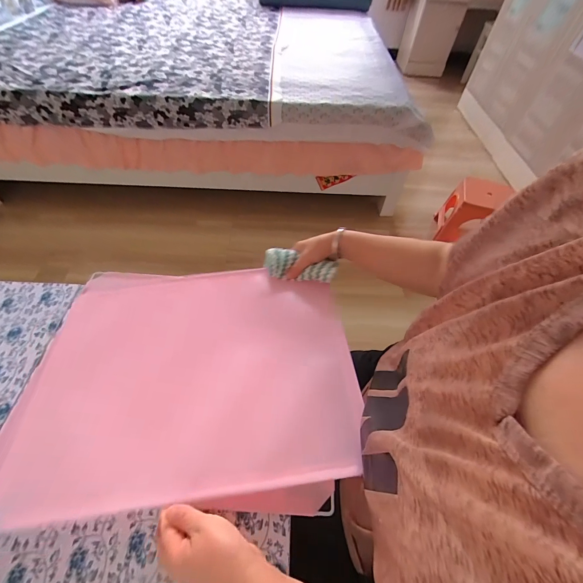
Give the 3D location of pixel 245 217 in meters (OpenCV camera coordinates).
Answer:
(-0.250, -0.403, 1.590)

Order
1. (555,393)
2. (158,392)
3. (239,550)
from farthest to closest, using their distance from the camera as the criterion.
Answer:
(158,392), (239,550), (555,393)

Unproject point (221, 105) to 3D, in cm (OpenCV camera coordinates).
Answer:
(-29.8, -79.1, 123.4)

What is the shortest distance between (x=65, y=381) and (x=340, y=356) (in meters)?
0.414

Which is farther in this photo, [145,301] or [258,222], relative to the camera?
[258,222]

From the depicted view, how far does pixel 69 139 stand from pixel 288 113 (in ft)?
3.349

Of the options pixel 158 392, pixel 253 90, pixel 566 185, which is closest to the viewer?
pixel 566 185

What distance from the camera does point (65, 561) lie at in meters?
0.322

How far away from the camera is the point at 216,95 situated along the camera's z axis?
4.136ft

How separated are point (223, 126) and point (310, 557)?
1.461 meters

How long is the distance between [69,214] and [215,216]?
0.729 meters

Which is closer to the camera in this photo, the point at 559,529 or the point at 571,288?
the point at 559,529

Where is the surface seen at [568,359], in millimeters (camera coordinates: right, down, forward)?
(150, 37, 157)

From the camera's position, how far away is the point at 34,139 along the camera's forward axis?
4.417 feet

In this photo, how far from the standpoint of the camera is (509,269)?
20.7 centimetres

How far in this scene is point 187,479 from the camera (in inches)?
13.25

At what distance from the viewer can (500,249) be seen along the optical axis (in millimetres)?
234

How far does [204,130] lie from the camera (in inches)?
50.97

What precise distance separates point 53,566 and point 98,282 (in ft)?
1.296

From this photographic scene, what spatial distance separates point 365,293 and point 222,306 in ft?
2.757

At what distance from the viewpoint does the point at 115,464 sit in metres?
0.353

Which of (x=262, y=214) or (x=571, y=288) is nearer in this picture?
(x=571, y=288)

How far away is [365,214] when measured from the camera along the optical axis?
67.65 inches
